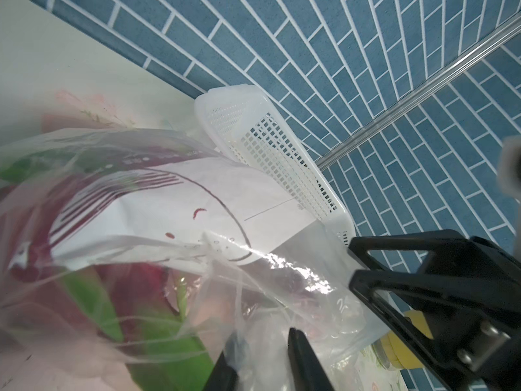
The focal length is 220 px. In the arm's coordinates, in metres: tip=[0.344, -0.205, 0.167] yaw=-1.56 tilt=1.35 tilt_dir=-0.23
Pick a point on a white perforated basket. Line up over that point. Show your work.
White perforated basket: at (272, 144)
Spot straight below the gripper: (124, 379)
Offset right in the image ~ 0.109 m
Offset up in the image ~ 0.384 m
Image right, in the arm's axes = (cos(yaw), sin(yaw)) = (cos(-1.56), sin(-1.56)) = (0.011, -1.000)
Image up, in the arm's axes = (-sin(yaw), cos(yaw)) = (1.000, 0.011)
Move = offset right * image right + offset up * image up = 0.109 * (0.011, -1.000) + 0.384 * (1.000, 0.011) = (0.385, -0.105) m
Target = tip + move = (0.344, -0.205) + (0.385, -0.105) = (0.729, -0.310) m
Distance to move = sqrt(0.385**2 + (-0.105)**2) = 0.399 m
Lined up to begin with (within 0.02 m)? 0.399 >= 0.02, so no
